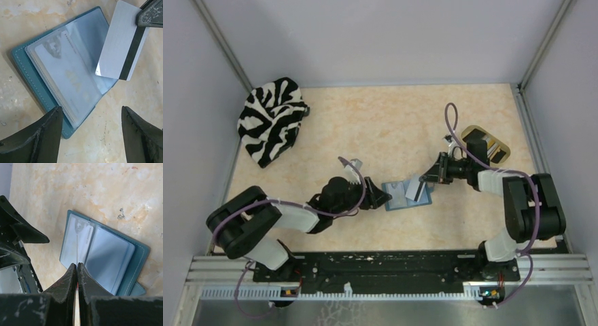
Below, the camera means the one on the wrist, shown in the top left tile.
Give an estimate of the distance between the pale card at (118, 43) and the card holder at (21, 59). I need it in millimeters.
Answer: Straight line: 109 millimeters.
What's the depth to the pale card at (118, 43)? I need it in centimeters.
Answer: 20.8 centimeters from the camera.
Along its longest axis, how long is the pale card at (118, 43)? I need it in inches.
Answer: It's 3.4 inches long.
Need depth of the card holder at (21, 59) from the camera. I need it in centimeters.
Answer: Roughly 15.9 centimeters from the viewpoint.
